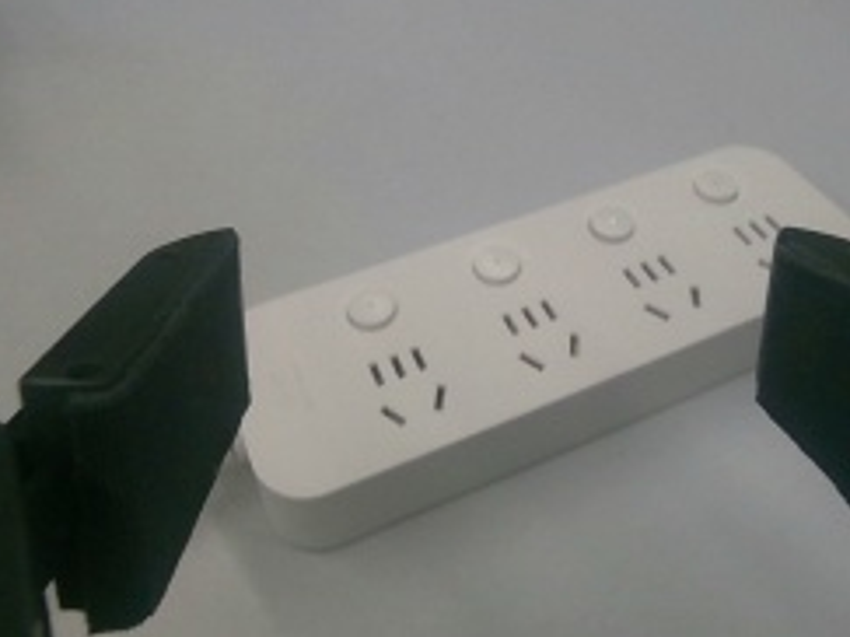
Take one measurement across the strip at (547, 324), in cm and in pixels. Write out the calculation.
Physical size ≈ 7.1 cm
Edge pixels: (513, 222), (586, 437)
Apparent size = sqrt((586 - 513)^2 + (437 - 222)^2) = 227 px
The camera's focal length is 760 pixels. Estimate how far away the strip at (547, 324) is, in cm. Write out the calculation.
Depth = focal length * physical size / apparent size = 760 * 7.1 / 227 = 23.8 cm
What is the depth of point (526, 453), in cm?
21.8
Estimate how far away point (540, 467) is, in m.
0.23
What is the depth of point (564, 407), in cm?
21.1
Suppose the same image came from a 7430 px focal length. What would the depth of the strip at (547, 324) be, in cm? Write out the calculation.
Depth = focal length * physical size / apparent size = 7430 * 7.1 / 227 = 232.4 cm
